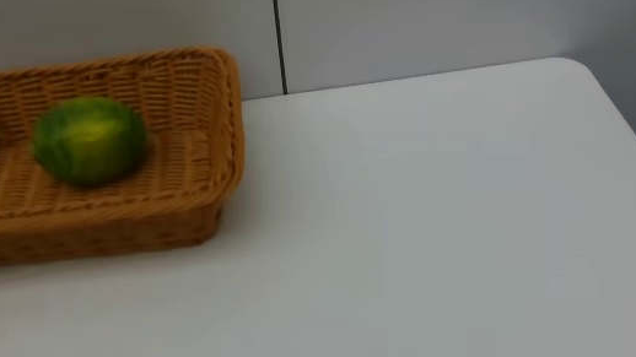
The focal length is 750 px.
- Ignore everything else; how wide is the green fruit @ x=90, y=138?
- Probably around 81 millimeters.
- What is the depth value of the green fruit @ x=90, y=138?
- The depth is 546 millimeters.
